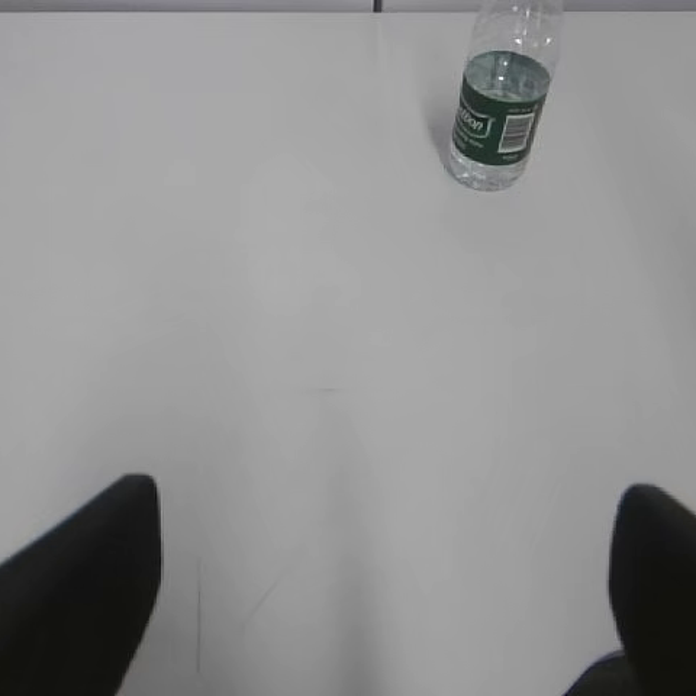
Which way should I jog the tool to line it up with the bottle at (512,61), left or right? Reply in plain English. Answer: Looks like right.
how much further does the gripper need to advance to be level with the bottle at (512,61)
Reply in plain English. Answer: Still 36.7 cm.
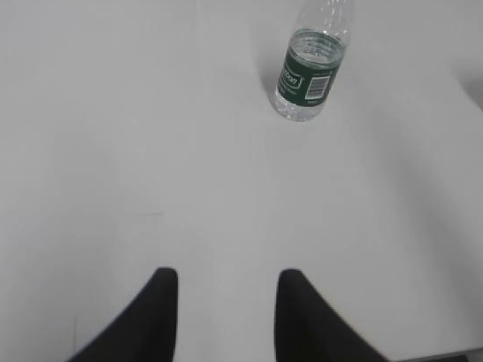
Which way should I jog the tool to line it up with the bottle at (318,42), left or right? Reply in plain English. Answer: Looks like right.
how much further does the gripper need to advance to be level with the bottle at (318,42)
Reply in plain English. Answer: Still 34.0 cm.
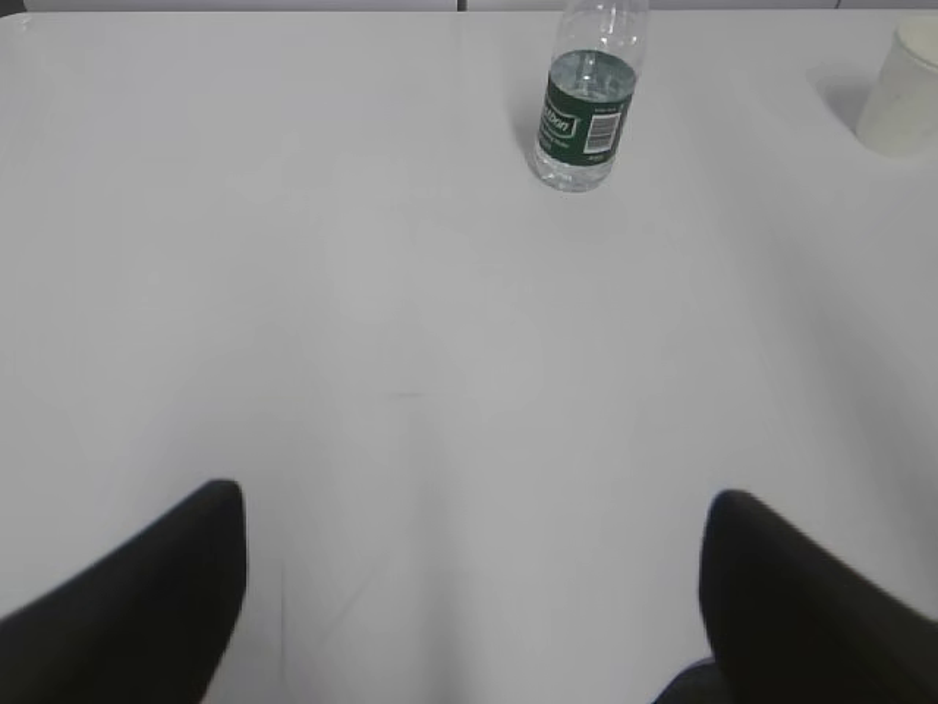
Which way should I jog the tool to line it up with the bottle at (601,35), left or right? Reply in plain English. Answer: Looks like right.
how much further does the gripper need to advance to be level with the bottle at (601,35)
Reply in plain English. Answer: Still 36.6 cm.
